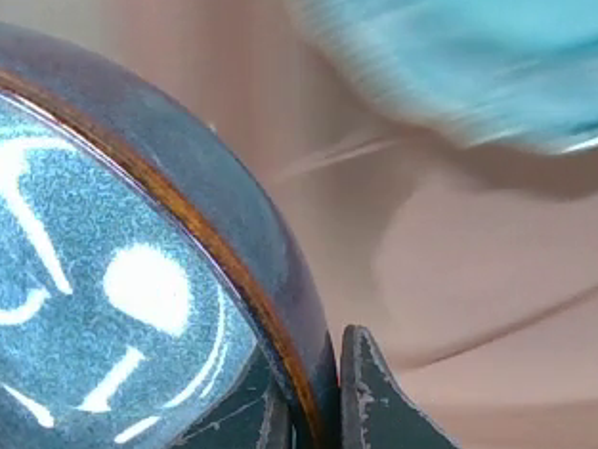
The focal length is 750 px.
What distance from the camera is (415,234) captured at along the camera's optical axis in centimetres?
34.4

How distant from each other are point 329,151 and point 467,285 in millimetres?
89

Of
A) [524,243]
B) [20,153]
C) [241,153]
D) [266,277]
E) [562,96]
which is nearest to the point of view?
[266,277]

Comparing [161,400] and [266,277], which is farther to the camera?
[161,400]

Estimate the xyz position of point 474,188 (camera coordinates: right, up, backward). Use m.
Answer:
(0.080, 0.016, -0.336)

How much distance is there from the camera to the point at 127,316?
173 millimetres

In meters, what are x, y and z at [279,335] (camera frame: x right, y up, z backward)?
(-0.003, -0.016, -0.105)

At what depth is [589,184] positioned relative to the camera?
0.324 meters

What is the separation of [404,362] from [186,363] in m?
0.195

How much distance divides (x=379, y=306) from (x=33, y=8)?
23.0cm

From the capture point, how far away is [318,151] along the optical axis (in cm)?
35.4

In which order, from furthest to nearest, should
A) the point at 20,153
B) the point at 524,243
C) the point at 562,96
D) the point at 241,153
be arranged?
the point at 241,153
the point at 524,243
the point at 562,96
the point at 20,153

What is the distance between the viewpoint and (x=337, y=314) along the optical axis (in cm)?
35.6

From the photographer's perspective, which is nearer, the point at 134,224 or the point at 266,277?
the point at 266,277

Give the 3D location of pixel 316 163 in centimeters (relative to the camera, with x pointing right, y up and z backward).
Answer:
(0.8, 2.9, -35.5)

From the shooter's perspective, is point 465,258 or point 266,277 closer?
point 266,277

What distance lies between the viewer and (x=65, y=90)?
0.104 meters

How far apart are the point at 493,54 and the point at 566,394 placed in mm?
155

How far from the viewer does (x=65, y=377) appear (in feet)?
0.582

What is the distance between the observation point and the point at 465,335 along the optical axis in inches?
13.43

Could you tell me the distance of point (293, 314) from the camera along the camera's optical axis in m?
0.111

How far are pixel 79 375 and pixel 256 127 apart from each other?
0.669 ft

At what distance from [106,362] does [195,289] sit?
0.097ft
